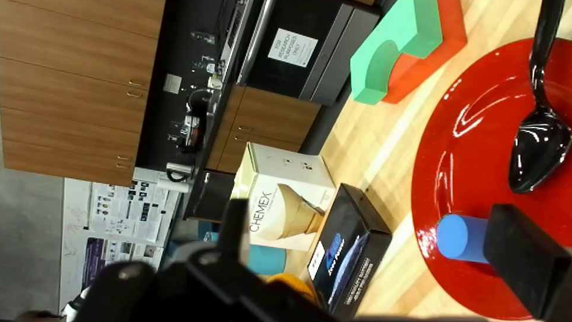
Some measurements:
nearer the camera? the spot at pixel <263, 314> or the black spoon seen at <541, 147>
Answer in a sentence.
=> It looks like the spot at pixel <263, 314> is nearer.
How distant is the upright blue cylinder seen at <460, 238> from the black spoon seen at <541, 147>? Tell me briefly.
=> ~0.3 feet
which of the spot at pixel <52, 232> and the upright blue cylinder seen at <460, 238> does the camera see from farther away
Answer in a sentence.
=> The spot at pixel <52, 232> is further away.
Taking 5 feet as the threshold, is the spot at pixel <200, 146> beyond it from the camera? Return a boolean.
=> true
